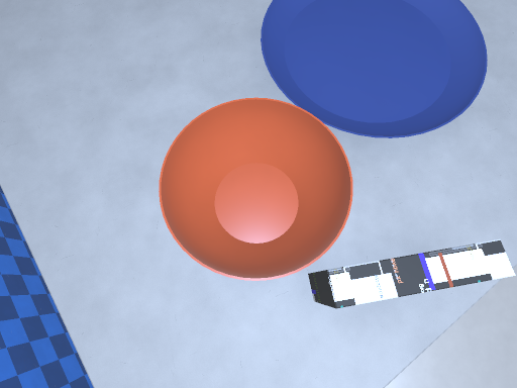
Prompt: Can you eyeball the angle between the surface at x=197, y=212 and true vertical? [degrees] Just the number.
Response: 36

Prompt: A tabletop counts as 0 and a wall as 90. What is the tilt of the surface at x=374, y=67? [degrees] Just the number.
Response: 0

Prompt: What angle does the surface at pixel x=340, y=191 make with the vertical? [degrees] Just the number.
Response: 18

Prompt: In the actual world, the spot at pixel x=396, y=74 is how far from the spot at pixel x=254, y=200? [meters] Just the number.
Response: 0.24

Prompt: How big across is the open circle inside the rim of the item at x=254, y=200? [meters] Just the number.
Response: 0.16

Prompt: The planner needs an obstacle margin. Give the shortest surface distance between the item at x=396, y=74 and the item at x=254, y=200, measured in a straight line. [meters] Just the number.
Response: 0.04

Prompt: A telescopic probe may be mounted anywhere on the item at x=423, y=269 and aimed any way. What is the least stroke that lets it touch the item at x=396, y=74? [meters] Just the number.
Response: 0.12

